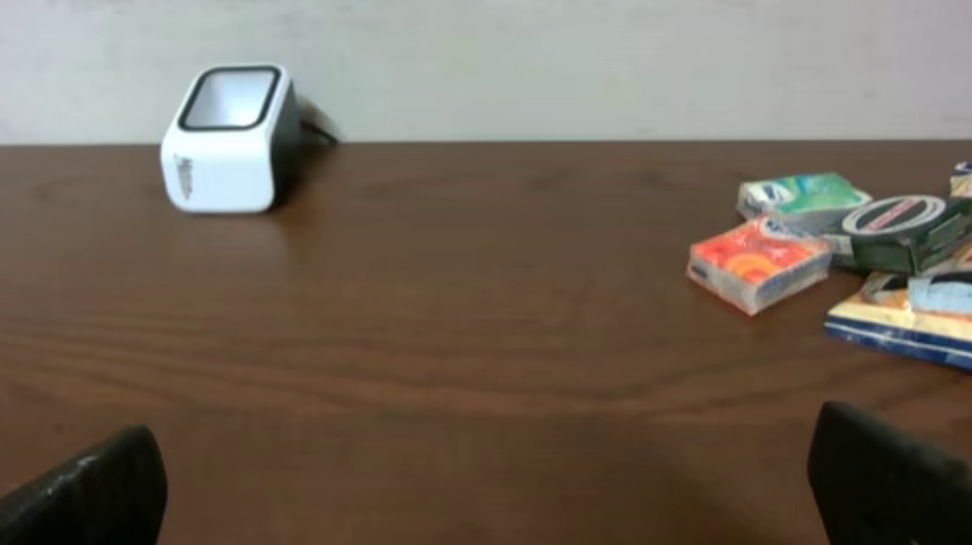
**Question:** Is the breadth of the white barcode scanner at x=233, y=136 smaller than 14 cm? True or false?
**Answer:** true

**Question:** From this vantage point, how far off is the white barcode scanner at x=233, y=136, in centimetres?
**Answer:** 48.4 cm

